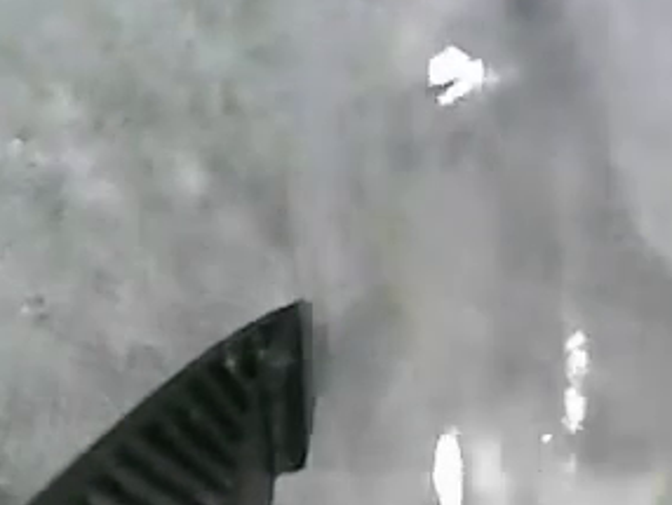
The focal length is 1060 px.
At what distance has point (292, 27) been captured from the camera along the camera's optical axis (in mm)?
118

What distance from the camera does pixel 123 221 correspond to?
139mm

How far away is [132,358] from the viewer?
0.496 ft

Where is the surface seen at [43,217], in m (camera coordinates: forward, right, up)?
(0.141, -0.037, 0.005)

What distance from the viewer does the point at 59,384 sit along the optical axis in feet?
0.514

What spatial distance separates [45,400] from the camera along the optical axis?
15.9 centimetres

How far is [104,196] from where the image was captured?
13.7 cm

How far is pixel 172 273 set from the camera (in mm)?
142

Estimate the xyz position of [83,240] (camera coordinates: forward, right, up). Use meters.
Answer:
(0.142, -0.032, 0.002)

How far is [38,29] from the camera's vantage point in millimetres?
126

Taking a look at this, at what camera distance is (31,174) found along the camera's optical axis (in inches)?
5.42
